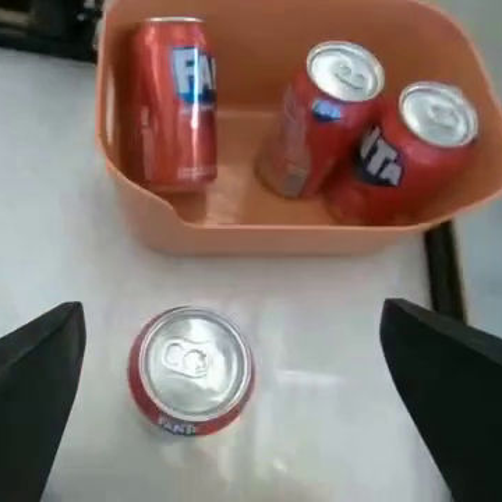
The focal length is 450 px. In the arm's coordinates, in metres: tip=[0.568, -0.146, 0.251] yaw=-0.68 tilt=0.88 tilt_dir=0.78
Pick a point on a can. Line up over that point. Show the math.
Can: pixel (194, 370)
Spot straight below the gripper: (183, 411)
Error right in the image ≈ 0.006 m
Error up in the image ≈ 0.019 m
Image right, in the arm's axes = (cos(yaw), sin(yaw)) = (cos(-0.68), sin(-0.68)) = (0.778, -0.629)
Image up, in the arm's axes = (-sin(yaw), cos(yaw)) = (0.629, 0.778)
Move = error right * image right + error up * image up = 0.006 * (0.778, -0.629) + 0.019 * (0.629, 0.778) = (0.017, 0.011) m
New position = tip + move = (0.568, -0.146) + (0.017, 0.011) = (0.585, -0.135) m
Distance to move = sqrt(0.017^2 + 0.011^2) = 0.02025 m
Already lined up (within 0.02 m)? 0.02025 >= 0.02, so no
